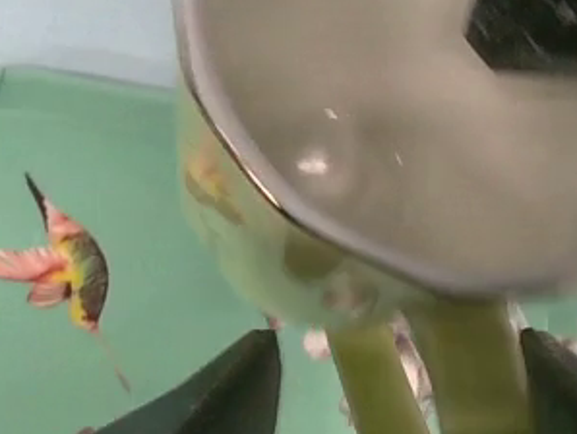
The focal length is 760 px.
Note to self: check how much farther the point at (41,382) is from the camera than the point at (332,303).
Approximately 15.9 centimeters
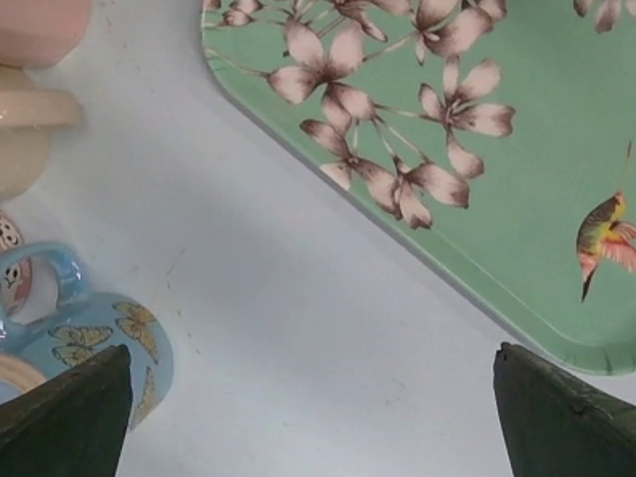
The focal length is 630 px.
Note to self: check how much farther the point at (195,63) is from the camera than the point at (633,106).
Approximately 4.9 centimeters
